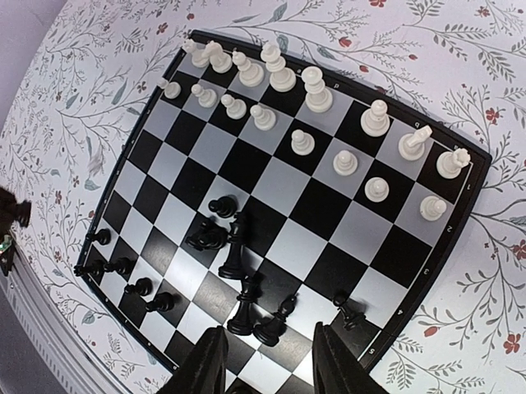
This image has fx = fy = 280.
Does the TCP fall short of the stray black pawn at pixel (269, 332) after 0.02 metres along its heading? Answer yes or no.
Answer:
yes
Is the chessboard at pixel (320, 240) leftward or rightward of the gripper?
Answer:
right
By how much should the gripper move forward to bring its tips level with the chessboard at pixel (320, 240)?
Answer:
0.088 metres
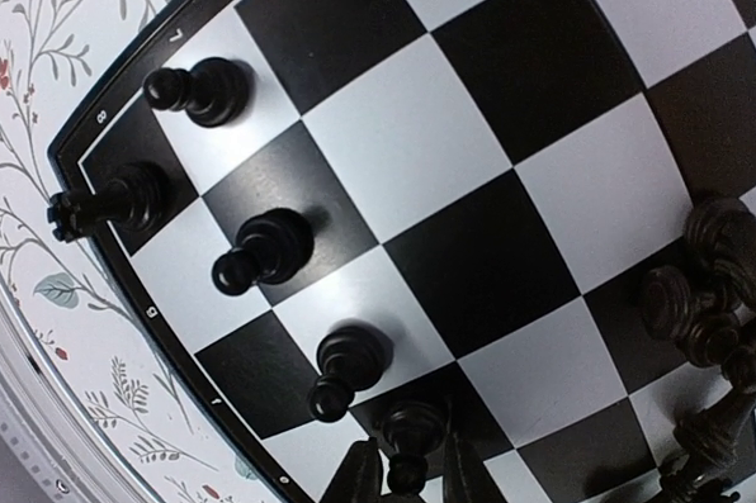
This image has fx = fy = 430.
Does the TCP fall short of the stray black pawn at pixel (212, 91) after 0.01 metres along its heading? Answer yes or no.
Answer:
yes
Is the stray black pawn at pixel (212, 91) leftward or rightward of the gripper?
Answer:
left
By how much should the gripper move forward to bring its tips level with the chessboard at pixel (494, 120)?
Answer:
0.021 metres
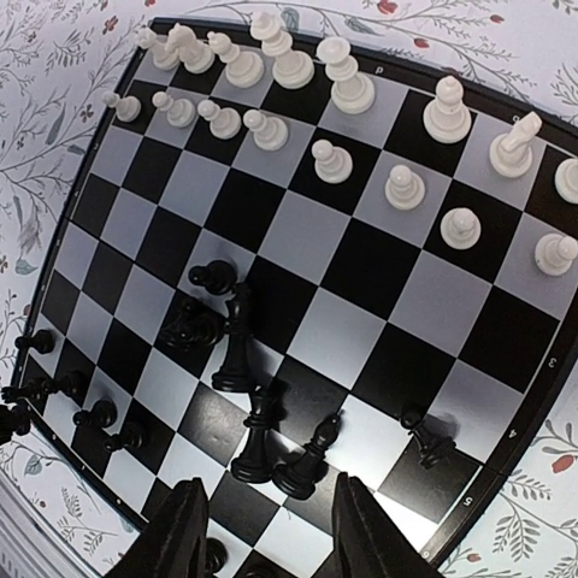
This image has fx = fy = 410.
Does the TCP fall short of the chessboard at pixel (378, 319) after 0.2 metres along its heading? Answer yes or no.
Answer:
no
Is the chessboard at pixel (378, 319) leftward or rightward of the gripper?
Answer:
right
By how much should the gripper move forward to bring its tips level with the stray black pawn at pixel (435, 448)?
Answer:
0.033 metres
